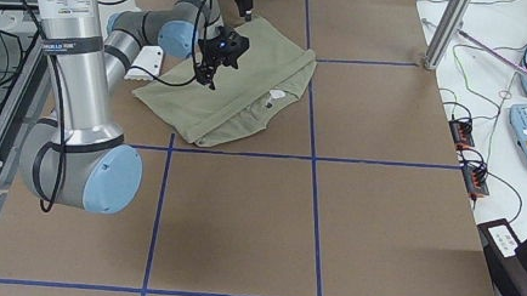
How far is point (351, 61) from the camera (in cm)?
146.1
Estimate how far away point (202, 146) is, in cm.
125.3
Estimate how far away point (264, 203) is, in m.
1.154
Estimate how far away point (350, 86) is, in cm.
139.8
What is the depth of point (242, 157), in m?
1.238
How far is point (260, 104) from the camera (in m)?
1.360
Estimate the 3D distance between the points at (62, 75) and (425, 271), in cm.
89.2
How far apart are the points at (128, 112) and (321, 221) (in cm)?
63.9
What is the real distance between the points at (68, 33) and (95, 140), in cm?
16.1
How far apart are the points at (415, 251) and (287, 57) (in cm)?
72.6
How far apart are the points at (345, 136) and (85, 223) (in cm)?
74.6
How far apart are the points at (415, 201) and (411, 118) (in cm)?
29.2
